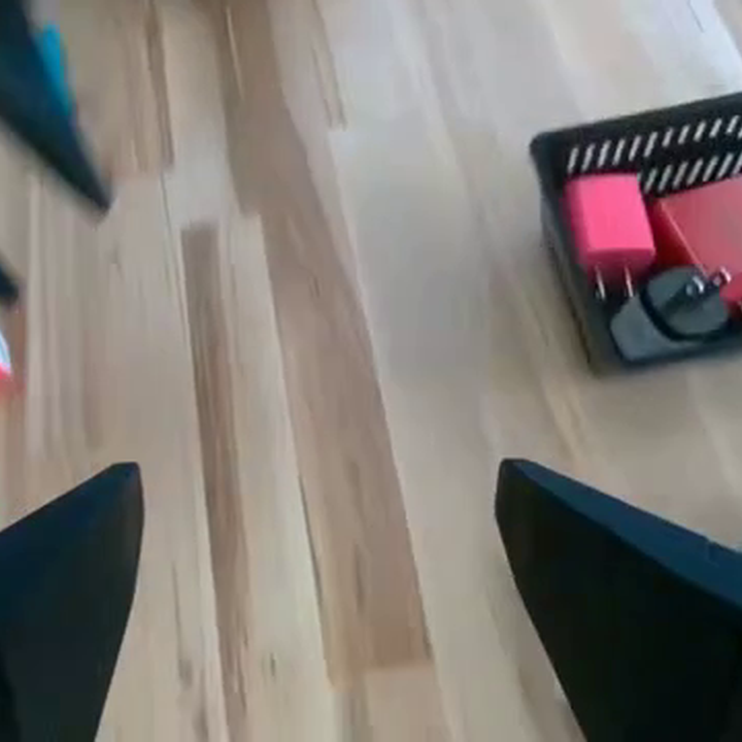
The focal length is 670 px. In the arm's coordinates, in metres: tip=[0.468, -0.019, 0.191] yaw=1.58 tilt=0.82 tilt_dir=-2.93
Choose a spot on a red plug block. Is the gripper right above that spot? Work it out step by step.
Red plug block: pixel (602, 196)
Where the gripper would land: (392, 612)
Gap right in the image ~ 0.107 m
Gap up in the image ~ 0.168 m
Image right, in the arm's axes = (cos(yaw), sin(yaw)) = (cos(1.58), sin(1.58)) = (-0.009, 1.000)
Image up, in the arm's axes = (-sin(yaw), cos(yaw)) = (-1.000, -0.009)
Move = gap right * image right + gap up * image up = 0.107 * (-0.009, 1.000) + 0.168 * (-1.000, -0.009) = (-0.169, 0.105) m
New position = tip + move = (0.468, -0.019) + (-0.169, 0.105) = (0.299, 0.086) m
Distance to move = sqrt((-0.169)**2 + 0.105**2) = 0.199 m
Lined up (within 0.02 m)? 0.199 >= 0.02, so no
